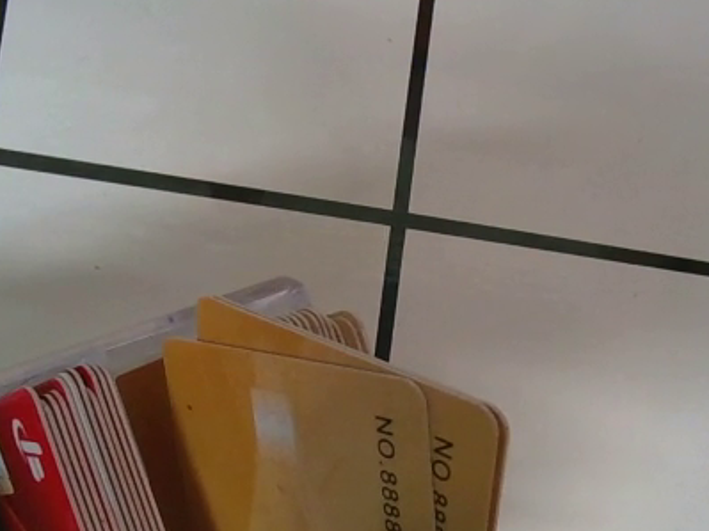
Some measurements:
camera depth of point (15, 345) = 167 millimetres
est. distance point (603, 377) to point (661, 125) = 70 millimetres
range to point (661, 125) = 188 millimetres
